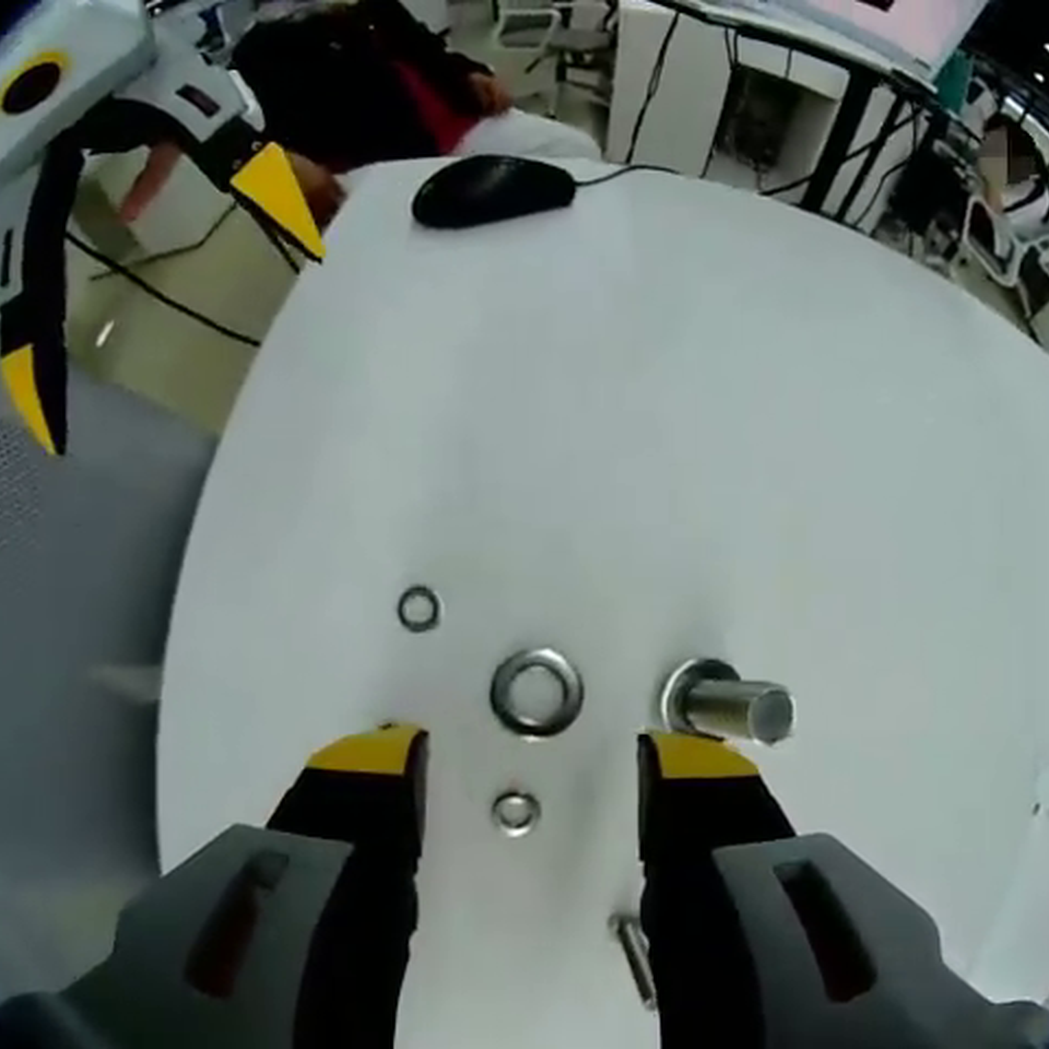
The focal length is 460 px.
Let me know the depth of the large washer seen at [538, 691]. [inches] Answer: Its depth is about 6.9 inches.
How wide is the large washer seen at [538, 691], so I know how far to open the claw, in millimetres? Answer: About 36 millimetres, judging by the image.
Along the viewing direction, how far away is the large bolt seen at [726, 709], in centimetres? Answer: Depth: 12.0 centimetres.
